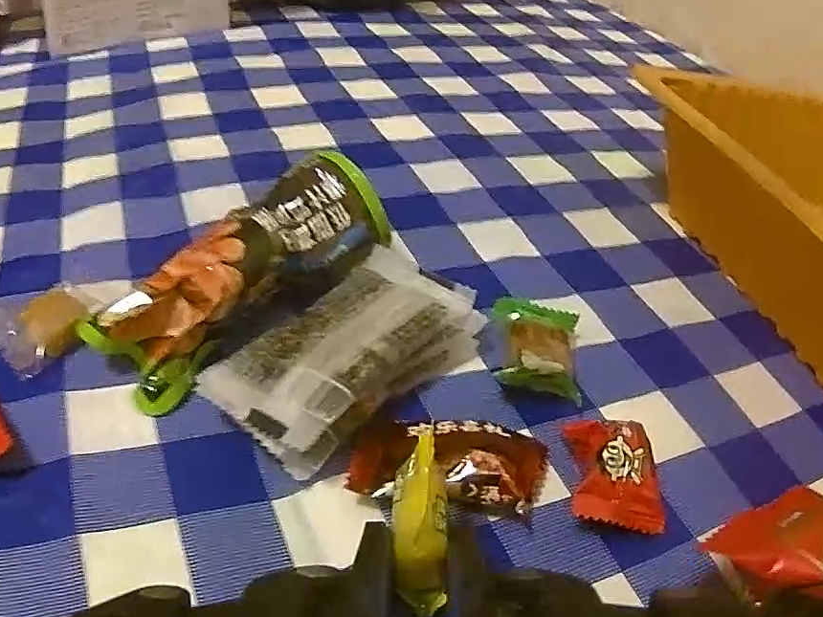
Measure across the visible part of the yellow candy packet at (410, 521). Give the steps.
Real size ≈ 1.2 cm
Edges: (389, 521), (449, 521)
Apparent size = 449 − 389 = 60 px
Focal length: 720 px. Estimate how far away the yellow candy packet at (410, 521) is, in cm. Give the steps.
Distance = focal length × real size ÷ apparent size = 720 × 1.2 ÷ 60 = 14.4 cm
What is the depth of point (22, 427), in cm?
19.4
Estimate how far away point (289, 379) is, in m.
0.194
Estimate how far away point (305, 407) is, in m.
0.188
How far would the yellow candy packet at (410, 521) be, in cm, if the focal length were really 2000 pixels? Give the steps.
Distance = focal length × real size ÷ apparent size = 2000 × 1.2 ÷ 60 = 40.0 cm
